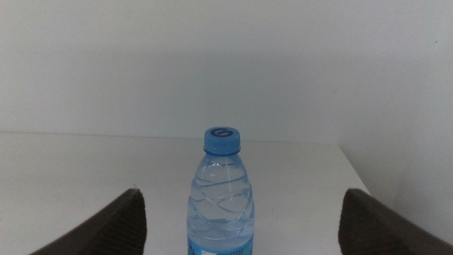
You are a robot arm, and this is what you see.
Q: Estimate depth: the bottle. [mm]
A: about 277mm
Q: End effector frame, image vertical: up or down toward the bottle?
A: down
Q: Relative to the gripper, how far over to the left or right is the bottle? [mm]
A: left by 16mm
